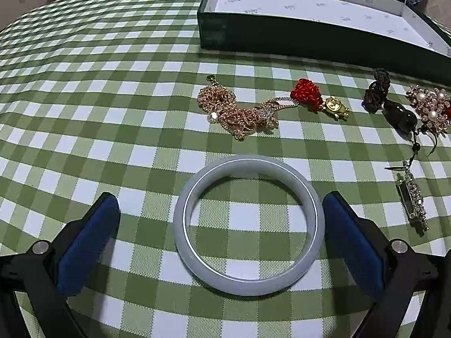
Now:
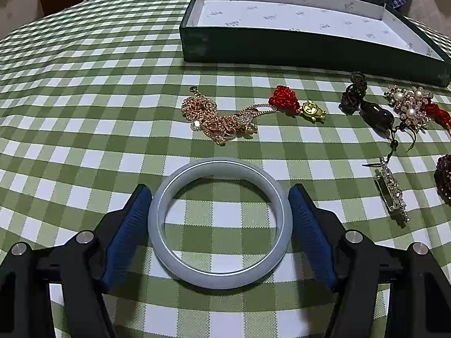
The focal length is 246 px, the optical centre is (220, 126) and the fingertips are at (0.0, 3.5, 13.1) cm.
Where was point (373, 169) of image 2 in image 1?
[395, 172]
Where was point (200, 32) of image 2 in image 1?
[219, 18]
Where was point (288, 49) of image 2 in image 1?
[309, 40]
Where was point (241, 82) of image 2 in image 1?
[261, 73]
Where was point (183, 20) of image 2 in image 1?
[200, 6]
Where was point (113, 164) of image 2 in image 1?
[123, 156]
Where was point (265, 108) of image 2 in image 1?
[287, 102]
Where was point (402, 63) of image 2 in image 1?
[423, 61]
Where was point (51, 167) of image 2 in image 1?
[56, 157]
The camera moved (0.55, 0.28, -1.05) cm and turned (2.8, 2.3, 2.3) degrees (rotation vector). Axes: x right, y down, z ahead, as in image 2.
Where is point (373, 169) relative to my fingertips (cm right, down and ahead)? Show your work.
Match in image 1: (395, 172)
Lens distortion: too large to triangulate
Estimated depth ~ 13.7 cm
Right of the camera ~ 10.0 cm
Down from the camera ~ 2.8 cm
Offset = (right, down, depth) - fingertips = (10.0, 2.8, 13.7) - (0.0, 3.5, 13.1) = (10.0, -0.7, 0.6) cm
Between the fingers? no
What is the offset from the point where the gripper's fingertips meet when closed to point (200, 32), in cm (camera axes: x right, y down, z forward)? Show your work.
Match in image 1: (219, 18)
Lens distortion: small
Corrected for the turn = (219, 18) rotated by (-2.8, -2.3, -2.3) degrees = (205, 32)
Parallax in x = 205 - 200 = 5 px, too small to triangulate
Estimated depth ~ 19.5 cm
Right of the camera ~ -1.7 cm
Down from the camera ~ -7.9 cm
Offset = (right, down, depth) - fingertips = (-1.7, -7.9, 19.5) - (0.0, 3.5, 13.1) = (-1.7, -11.4, 6.4) cm
Between the fingers? no
